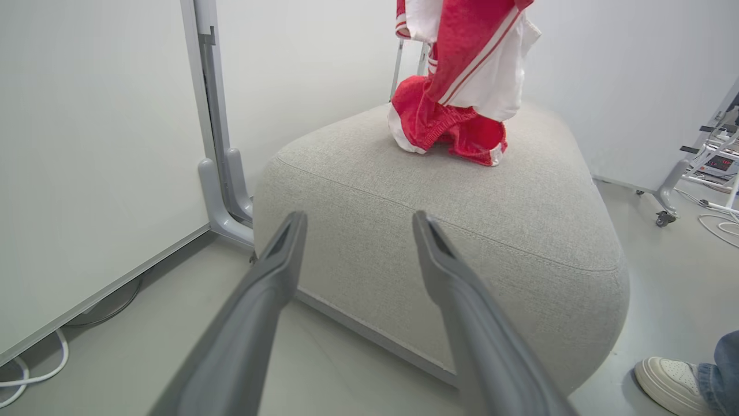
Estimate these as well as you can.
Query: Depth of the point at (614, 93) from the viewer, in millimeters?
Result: It's 1067 mm away.
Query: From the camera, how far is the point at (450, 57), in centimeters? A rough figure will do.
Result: About 34 cm from the camera.
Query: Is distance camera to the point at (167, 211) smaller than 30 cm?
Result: nope
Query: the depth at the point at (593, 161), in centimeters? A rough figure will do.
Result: About 121 cm.
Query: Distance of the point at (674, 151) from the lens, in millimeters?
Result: Its depth is about 1085 mm.
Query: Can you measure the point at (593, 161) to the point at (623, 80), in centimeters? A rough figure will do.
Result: The distance is about 34 cm.
